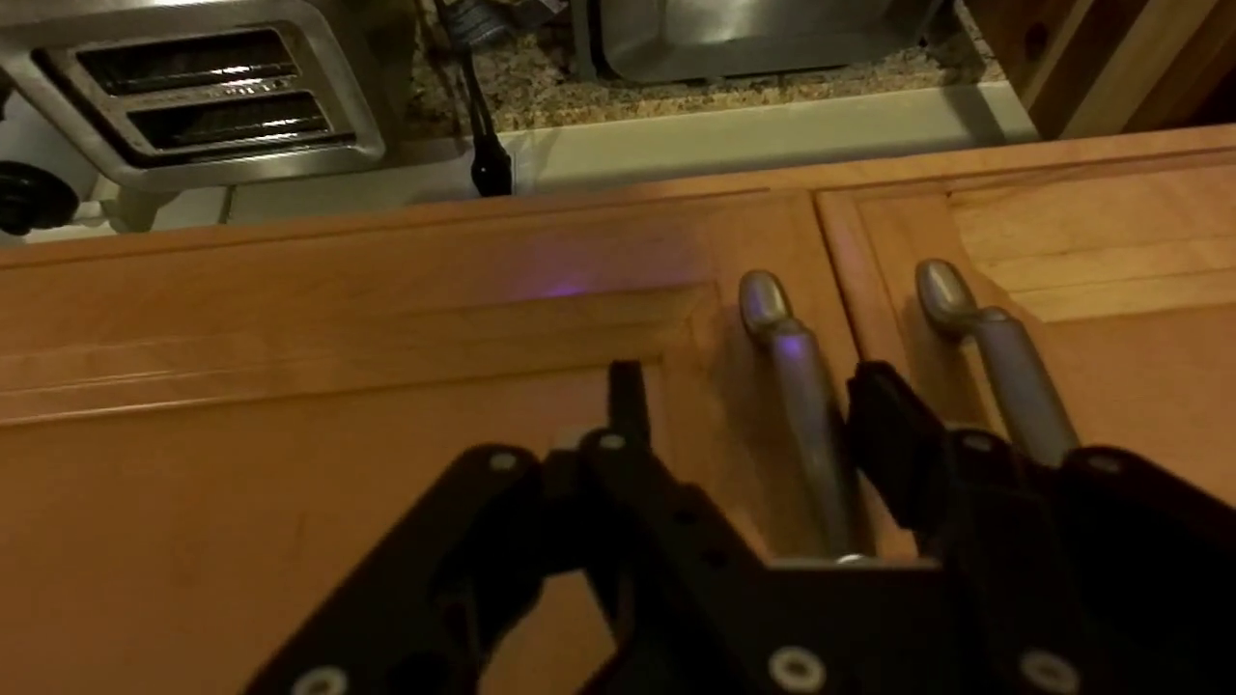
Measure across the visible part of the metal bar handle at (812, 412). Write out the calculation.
Actual span ≈ 1.3 cm
Edge pixels: (788, 422), (836, 404)
Span in the image = √((836 − 788)² + (422 − 404)²) = 51 px
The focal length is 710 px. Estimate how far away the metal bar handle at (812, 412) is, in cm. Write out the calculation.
Depth = focal length × actual span ÷ span in the image = 710 × 1.3 ÷ 51 = 18.1 cm
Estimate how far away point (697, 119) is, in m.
0.712
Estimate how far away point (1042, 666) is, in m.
0.069
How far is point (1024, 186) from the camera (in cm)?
23.2
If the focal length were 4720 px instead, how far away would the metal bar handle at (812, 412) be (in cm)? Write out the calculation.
Depth = focal length × actual span ÷ span in the image = 4720 × 1.3 ÷ 51 = 120.3 cm
